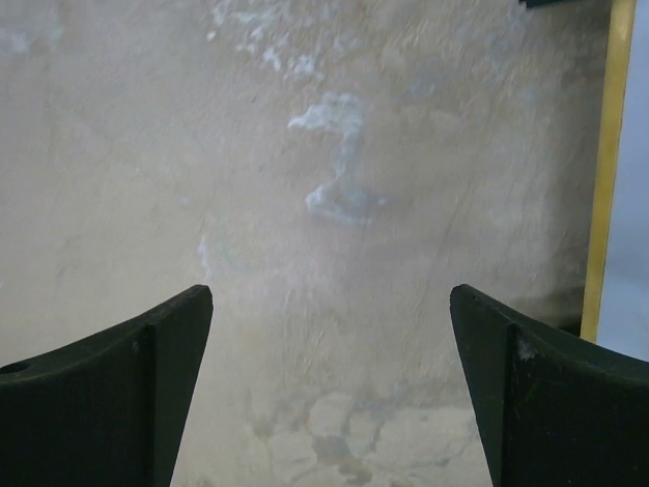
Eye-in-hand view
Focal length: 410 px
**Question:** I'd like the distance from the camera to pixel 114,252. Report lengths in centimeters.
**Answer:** It's roughly 23.2 centimeters from the lens.

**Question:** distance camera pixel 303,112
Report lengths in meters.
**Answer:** About 0.179 meters.

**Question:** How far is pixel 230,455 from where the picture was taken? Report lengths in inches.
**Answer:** Roughly 11.1 inches.

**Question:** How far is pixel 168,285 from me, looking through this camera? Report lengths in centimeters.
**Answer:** Pixel 168,285 sits about 23.3 centimeters away.

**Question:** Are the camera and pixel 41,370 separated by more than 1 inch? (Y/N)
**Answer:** Y

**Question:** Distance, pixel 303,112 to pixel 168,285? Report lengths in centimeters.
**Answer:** ~12.6 centimeters

